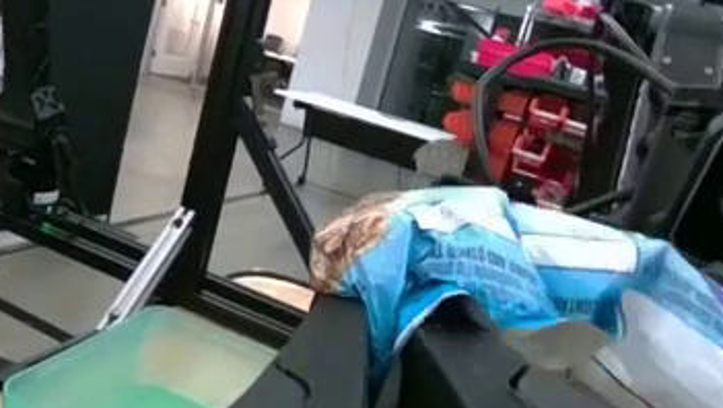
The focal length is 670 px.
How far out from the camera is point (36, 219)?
0.780 m

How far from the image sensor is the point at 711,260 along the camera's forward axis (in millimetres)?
221

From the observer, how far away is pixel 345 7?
5.061 meters

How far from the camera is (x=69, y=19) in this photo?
2639 mm

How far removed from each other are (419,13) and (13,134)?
4.587 metres

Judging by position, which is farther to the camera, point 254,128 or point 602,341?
point 254,128

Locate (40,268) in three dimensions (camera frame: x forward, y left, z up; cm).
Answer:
(264.3, 131.8, -26.6)

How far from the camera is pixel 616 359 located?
0.117 meters

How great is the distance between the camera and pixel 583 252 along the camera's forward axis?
0.111 meters

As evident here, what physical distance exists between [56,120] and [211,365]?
38.5 centimetres

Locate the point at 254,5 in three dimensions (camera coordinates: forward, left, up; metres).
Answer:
(0.656, 0.108, 0.198)

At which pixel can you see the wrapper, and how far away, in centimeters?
(618, 283), 11.3 centimeters

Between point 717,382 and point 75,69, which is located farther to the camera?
point 75,69

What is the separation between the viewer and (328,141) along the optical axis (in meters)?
4.567

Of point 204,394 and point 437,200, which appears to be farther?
point 204,394

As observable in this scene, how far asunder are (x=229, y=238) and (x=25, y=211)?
8.438 feet

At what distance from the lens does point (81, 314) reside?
2365mm

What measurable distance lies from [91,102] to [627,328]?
308.0cm
